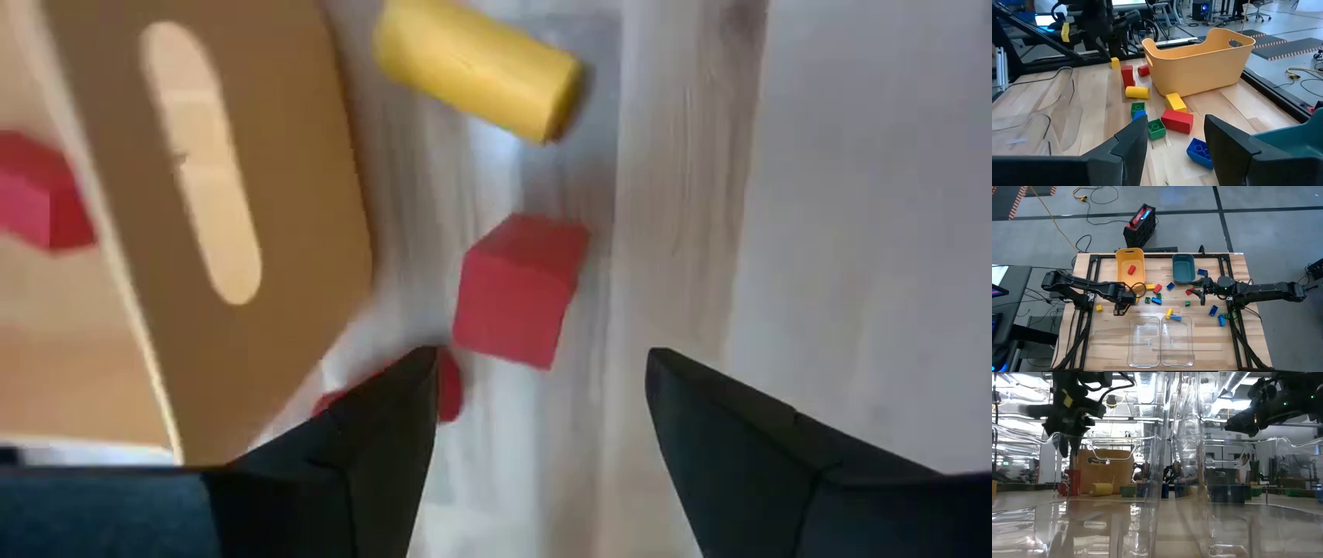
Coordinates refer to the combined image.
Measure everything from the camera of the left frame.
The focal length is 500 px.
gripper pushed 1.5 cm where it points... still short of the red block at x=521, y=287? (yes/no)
yes
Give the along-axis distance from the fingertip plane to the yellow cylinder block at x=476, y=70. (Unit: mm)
69 mm
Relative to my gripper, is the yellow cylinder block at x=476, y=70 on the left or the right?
left
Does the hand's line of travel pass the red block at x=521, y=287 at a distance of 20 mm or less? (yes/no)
yes
